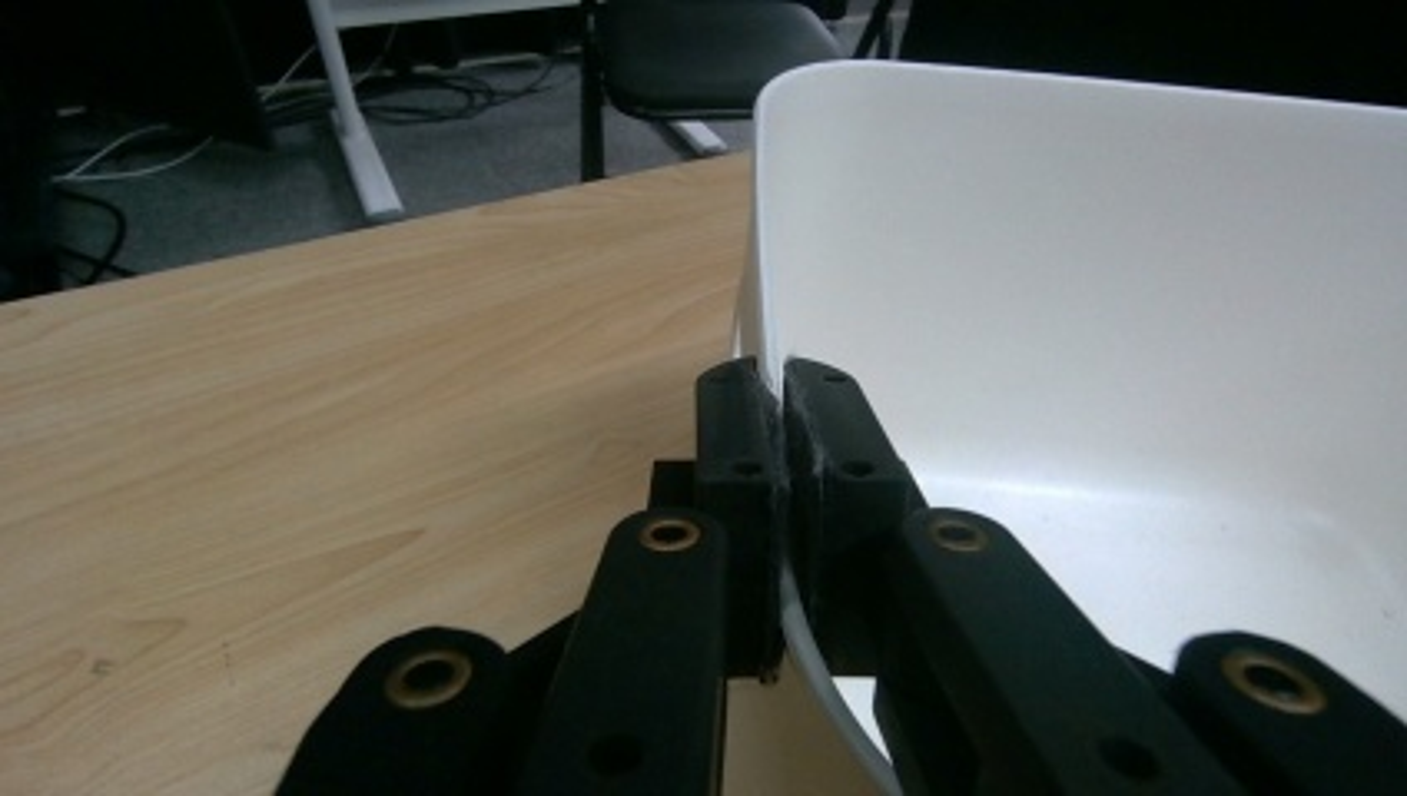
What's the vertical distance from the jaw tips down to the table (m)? The tips are 0.13 metres up.
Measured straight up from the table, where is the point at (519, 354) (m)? Its height is 0.00 metres.
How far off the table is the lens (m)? The camera is at 0.21 metres.
